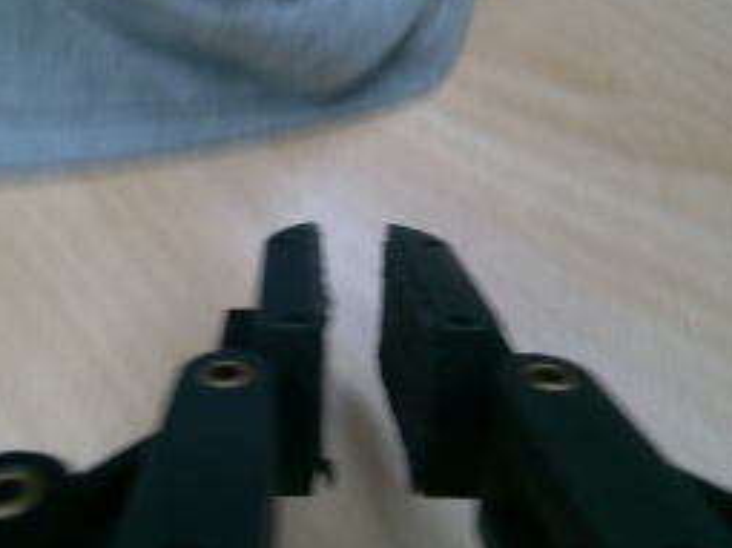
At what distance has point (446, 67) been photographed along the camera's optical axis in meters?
0.170

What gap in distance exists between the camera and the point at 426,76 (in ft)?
0.550

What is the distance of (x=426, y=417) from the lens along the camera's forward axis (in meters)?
0.077

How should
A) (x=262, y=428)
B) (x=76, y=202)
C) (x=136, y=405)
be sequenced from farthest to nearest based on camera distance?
(x=76, y=202) > (x=136, y=405) > (x=262, y=428)

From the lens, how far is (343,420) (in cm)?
12.1

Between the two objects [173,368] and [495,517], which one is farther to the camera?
[173,368]

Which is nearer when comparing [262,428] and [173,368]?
[262,428]

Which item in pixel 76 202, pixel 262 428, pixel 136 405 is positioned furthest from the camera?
pixel 76 202

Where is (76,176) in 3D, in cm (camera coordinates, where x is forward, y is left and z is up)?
(14.6, 7.1, 2.4)

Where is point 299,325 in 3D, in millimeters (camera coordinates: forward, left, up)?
(77, 8, -6)

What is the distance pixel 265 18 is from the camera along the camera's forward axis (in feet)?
0.476

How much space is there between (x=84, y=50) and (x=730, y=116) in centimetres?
16.5

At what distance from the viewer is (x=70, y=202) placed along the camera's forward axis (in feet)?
0.466

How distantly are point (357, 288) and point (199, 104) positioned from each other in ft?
0.212

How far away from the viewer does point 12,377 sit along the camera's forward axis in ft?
0.394

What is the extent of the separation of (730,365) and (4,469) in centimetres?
13.1

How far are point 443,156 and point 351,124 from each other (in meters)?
0.025

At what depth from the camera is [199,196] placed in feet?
0.476

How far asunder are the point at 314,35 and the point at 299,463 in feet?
0.350

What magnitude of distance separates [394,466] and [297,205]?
6.3 cm

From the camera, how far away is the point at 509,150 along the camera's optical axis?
15.8 centimetres

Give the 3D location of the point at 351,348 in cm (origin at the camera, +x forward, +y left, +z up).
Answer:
(12.9, 0.3, -1.5)

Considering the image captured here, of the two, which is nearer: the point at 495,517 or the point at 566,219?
the point at 495,517
